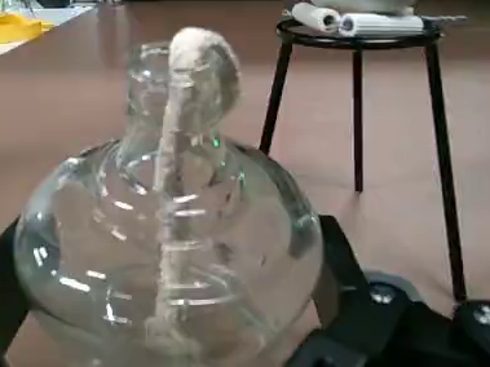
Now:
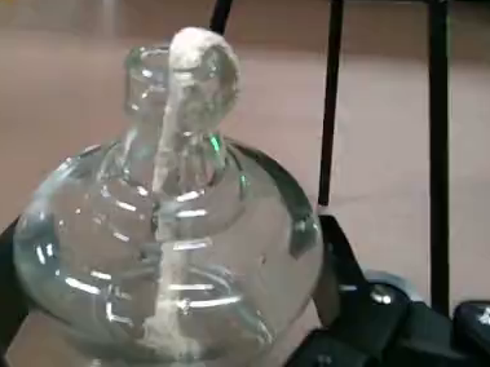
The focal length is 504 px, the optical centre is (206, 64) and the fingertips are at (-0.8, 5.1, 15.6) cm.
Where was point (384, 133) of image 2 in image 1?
[398, 130]
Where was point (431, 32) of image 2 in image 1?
[429, 68]
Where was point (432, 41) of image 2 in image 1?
[431, 73]
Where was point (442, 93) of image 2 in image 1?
[441, 118]
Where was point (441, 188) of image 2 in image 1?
[448, 185]
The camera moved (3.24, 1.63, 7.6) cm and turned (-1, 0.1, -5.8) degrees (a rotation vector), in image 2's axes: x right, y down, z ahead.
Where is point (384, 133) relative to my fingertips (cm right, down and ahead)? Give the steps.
In image 1: (398, 130)
Lens distortion: small
Corrected for the turn = (398, 130) rotated by (1, -0.1, 5.8) degrees = (389, 140)
Shift in y = 140 - 133 = 7 px, too small to triangulate
Estimated depth ≈ 37.5 cm
Right of the camera = (x - centre x) · depth / focal length = (384 - 206) · 37.5 / 504 = 13.2 cm
Down from the camera = (y - centre y) · depth / focal length = (133 - 64) · 37.5 / 504 = 5.1 cm
From the fingertips = (right, down, depth) - fingertips = (13.2, 5.1, 37.5) - (-0.8, 5.1, 15.6) = (14.0, 0.0, 21.9) cm
Between the fingers? no
